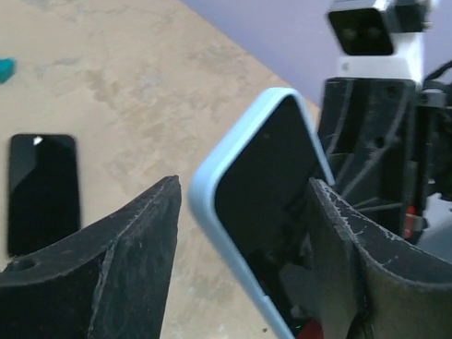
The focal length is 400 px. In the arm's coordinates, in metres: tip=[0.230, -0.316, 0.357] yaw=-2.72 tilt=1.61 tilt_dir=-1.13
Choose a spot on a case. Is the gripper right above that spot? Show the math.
Case: pixel (259, 182)
Where the gripper would land: (240, 189)
Error right in the picture: about 0.010 m
Error up in the picture: about 0.008 m
Picture right, in the arm's axes = (cos(yaw), sin(yaw)) = (cos(-2.72), sin(-2.72)) = (-0.912, -0.409)
Picture up, in the arm's axes = (-sin(yaw), cos(yaw)) = (0.409, -0.912)
Move = error right * picture right + error up * picture up = 0.010 * (-0.912, -0.409) + 0.008 * (0.409, -0.912) = (-0.006, -0.011) m
Target = tip + move = (0.230, -0.316) + (-0.006, -0.011) = (0.224, -0.327) m
Length of the move = sqrt((-0.006)^2 + (-0.011)^2) = 0.013 m
Lined up (within 0.02 m)? 0.013 < 0.02, so yes
